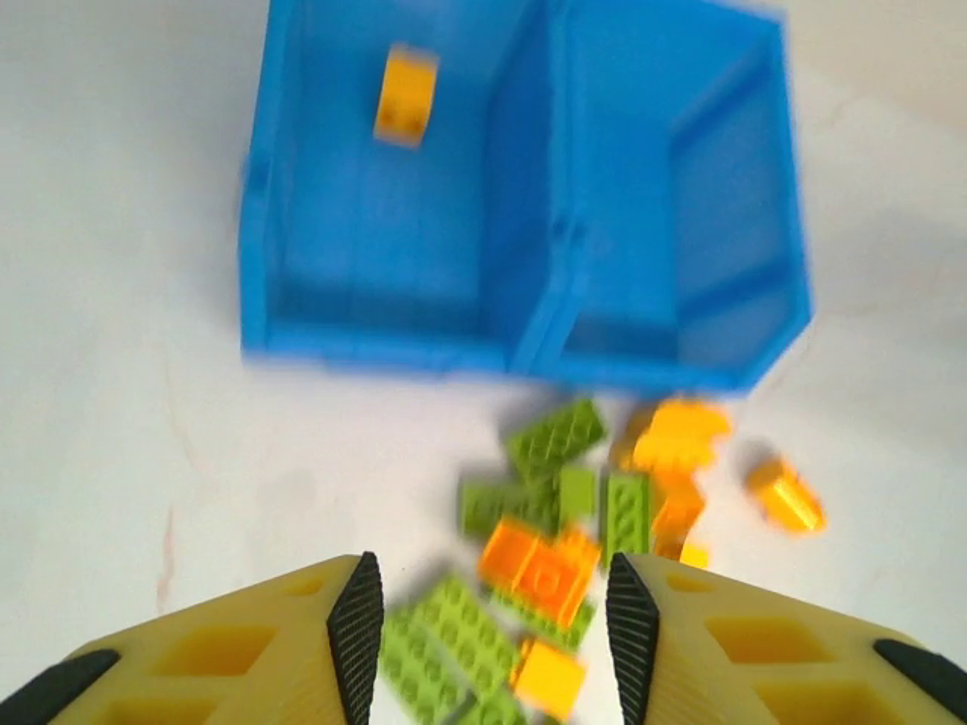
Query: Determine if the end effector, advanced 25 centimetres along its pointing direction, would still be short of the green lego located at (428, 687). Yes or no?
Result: no
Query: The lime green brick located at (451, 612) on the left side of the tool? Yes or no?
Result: yes
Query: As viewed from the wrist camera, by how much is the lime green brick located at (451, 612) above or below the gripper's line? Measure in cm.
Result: 20.0 down
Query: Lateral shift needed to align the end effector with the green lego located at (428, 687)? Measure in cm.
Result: 3.4 to the left
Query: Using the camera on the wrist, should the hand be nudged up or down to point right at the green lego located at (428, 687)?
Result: down
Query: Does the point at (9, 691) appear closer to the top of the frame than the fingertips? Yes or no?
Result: no
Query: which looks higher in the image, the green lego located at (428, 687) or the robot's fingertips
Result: the robot's fingertips
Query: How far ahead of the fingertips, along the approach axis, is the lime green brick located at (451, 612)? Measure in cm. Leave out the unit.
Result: 17.0
